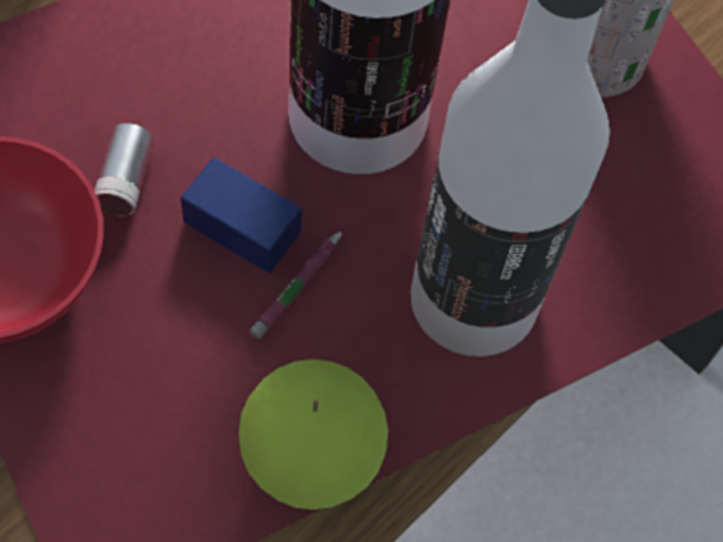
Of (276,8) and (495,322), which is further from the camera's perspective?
(276,8)

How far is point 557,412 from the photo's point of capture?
167.9 cm

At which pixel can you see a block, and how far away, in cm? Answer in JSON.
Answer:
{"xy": [241, 214], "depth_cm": 76.8}

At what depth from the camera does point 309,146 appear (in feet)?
2.681

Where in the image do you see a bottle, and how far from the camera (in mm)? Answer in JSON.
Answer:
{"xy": [517, 162], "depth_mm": 596}

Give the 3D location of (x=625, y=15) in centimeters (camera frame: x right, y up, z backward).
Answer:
(15.4, 14.9, -77.9)

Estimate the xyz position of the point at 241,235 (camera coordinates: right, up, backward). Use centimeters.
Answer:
(-6.9, 2.1, -76.5)

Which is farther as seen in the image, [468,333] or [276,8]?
[276,8]

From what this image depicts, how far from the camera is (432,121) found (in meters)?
0.843

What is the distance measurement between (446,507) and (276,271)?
0.887 m

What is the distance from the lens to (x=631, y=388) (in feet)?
5.577

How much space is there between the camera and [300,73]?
2.503 feet

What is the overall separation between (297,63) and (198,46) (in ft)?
0.405

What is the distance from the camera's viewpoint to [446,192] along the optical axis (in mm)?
647

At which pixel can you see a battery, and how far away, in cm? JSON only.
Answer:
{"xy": [123, 170], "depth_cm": 78.4}

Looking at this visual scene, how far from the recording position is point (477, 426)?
751 millimetres

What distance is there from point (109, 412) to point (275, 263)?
13.1 cm

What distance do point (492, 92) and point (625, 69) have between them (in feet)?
0.877

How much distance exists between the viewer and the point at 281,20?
0.872m
